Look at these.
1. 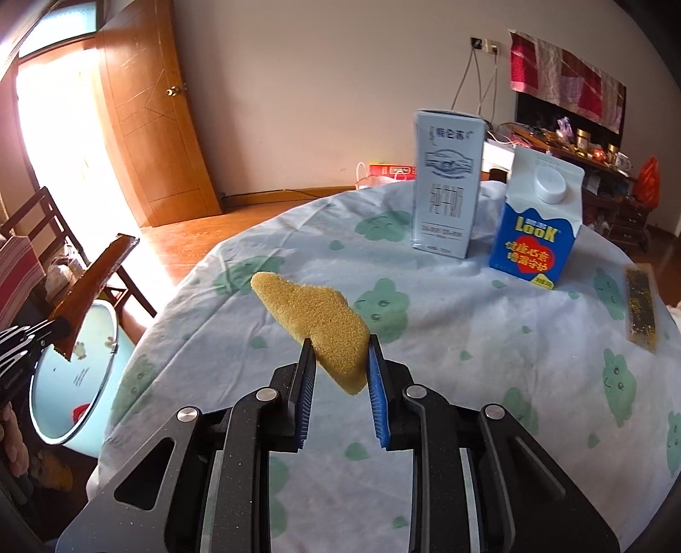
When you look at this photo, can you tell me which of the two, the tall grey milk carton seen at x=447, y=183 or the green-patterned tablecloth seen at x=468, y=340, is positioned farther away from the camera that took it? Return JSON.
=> {"value": "tall grey milk carton"}
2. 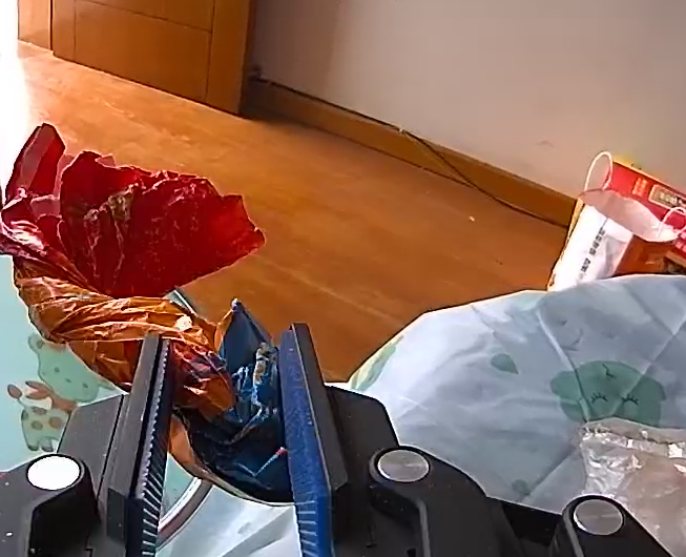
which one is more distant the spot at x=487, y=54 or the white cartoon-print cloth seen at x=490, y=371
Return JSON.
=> {"value": "spot at x=487, y=54"}
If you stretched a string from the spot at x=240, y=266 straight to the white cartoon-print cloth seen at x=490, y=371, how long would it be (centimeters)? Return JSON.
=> {"value_cm": 107.8}
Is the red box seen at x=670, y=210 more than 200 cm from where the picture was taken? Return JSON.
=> {"value": false}
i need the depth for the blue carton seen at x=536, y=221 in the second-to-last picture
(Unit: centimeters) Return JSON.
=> {"value_cm": 16.4}
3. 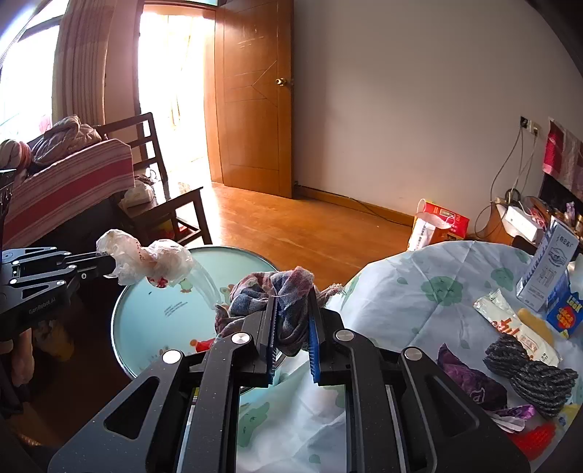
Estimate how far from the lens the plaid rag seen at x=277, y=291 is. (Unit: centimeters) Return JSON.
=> {"value_cm": 10.2}
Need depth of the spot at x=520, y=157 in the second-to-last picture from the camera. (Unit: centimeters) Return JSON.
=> {"value_cm": 169.2}
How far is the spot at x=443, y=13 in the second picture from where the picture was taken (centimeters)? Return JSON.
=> {"value_cm": 157.6}
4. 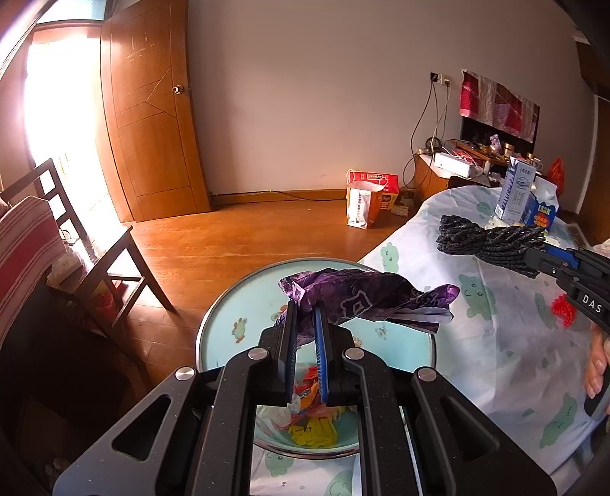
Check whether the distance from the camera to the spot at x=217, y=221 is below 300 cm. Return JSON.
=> {"value": true}
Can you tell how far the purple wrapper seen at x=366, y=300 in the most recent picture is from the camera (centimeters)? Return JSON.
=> {"value_cm": 14.1}
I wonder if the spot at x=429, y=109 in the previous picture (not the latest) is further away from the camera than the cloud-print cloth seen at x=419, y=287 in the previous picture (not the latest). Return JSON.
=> {"value": true}
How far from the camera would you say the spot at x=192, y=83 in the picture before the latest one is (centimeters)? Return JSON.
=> {"value_cm": 242.3}
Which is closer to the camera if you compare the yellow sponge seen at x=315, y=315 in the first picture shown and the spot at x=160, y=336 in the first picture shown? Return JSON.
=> {"value": "yellow sponge seen at x=315, y=315 in the first picture shown"}
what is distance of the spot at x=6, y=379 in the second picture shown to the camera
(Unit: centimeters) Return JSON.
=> {"value_cm": 36.5}
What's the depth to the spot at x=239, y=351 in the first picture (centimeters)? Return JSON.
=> {"value_cm": 17.5}
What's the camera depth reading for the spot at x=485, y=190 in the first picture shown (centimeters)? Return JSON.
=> {"value_cm": 30.8}
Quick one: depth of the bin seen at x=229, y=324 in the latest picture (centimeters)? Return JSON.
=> {"value_cm": 24.5}
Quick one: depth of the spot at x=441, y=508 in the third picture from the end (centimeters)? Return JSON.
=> {"value_cm": 7.5}
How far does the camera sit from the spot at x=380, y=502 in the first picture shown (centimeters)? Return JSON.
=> {"value_cm": 9.9}
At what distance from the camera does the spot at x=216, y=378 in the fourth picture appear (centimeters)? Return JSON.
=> {"value_cm": 6.9}
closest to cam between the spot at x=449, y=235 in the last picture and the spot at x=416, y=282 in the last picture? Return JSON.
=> {"value": "spot at x=449, y=235 in the last picture"}
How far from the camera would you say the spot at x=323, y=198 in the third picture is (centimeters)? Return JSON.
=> {"value_cm": 182.5}
